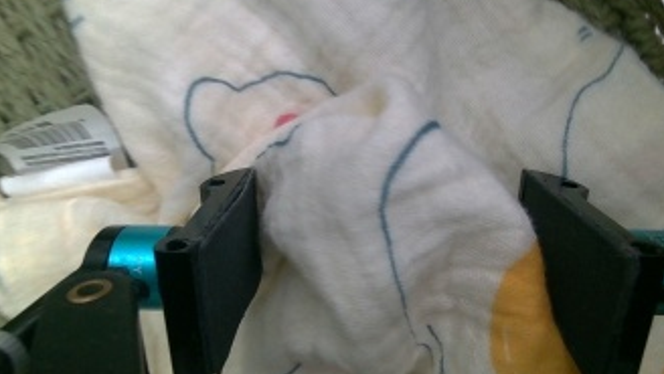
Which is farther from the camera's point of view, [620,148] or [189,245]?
[620,148]

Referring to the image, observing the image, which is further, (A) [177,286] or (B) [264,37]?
(B) [264,37]

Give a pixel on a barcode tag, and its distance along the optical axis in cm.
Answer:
[51,144], 10.0 cm

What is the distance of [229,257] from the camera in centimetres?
8.0

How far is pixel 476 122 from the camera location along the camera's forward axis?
0.314 ft

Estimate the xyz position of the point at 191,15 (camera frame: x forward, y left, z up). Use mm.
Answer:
(94, 30, 37)

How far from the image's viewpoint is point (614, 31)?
0.301 feet

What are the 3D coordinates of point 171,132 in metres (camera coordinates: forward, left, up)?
(0.098, 0.036, 0.012)

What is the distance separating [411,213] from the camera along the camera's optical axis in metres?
0.09

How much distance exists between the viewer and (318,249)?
0.09 metres

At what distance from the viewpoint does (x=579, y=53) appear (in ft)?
0.30

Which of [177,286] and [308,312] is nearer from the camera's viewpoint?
[177,286]

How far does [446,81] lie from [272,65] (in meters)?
0.04

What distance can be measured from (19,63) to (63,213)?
0.05 meters

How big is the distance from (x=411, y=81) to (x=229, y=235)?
49 mm

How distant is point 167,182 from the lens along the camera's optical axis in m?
0.10

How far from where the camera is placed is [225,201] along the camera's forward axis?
3.25 inches

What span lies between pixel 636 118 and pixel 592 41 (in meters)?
0.02
